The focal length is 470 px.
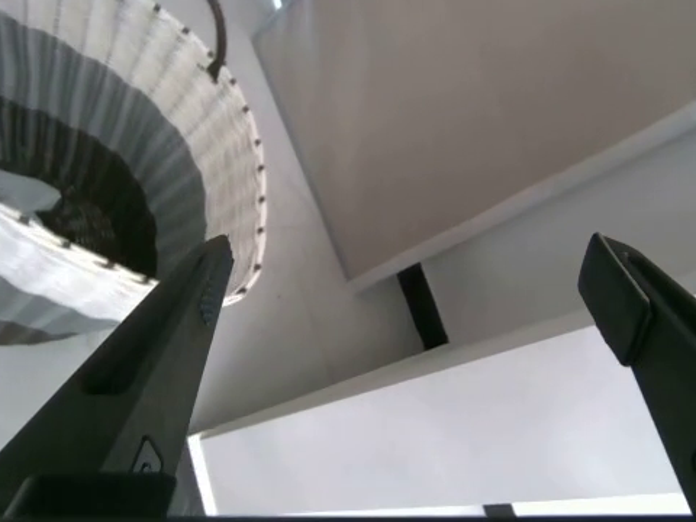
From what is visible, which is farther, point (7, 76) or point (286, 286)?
point (286, 286)

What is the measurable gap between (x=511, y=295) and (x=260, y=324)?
58.5cm

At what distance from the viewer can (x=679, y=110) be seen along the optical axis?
794 millimetres

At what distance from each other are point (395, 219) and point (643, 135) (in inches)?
21.65

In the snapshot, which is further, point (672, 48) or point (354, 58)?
point (354, 58)

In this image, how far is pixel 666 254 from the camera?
0.86 m

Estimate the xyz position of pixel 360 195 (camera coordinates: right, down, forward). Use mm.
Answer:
(32, -170, 1209)

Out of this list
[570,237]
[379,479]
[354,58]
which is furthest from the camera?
[354,58]

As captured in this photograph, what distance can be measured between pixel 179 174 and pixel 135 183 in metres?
0.12

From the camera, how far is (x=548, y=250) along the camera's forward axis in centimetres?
102.2

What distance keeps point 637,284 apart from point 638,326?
16 millimetres

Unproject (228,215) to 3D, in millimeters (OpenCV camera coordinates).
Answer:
(-154, -59, 612)

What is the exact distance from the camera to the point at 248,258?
547 millimetres

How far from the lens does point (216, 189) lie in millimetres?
643

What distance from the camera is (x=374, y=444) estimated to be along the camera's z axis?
478mm

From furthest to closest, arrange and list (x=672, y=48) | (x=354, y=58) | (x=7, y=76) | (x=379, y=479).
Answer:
(x=354, y=58), (x=672, y=48), (x=7, y=76), (x=379, y=479)

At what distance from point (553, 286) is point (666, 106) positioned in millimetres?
418

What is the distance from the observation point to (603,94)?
2.832 ft

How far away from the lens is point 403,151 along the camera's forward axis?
112.6 cm

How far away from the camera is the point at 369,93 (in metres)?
1.17

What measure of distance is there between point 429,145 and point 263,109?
48.9cm

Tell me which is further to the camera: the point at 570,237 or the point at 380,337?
the point at 380,337

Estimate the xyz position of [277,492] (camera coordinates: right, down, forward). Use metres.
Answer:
(-0.088, 0.289, 0.588)
